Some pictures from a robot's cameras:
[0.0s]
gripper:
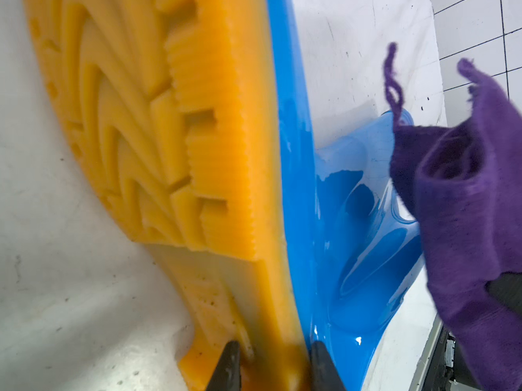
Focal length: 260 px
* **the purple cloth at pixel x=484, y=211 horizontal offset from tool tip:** Right by 9.7 centimetres.
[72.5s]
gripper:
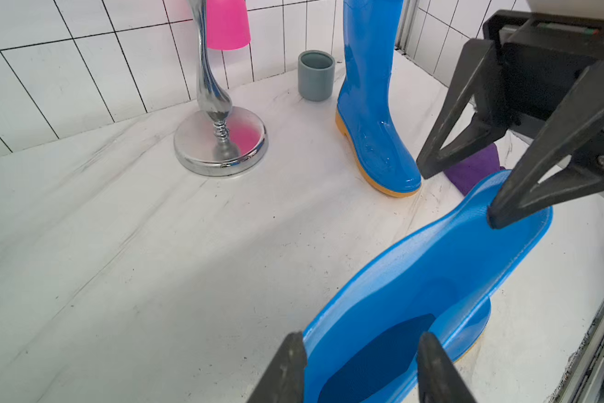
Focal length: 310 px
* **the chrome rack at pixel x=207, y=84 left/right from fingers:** Left by 19.5 centimetres.
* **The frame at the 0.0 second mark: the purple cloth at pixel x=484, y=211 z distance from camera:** 11.7 centimetres.
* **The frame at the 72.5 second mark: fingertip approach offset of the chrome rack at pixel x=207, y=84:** 37.0 centimetres.
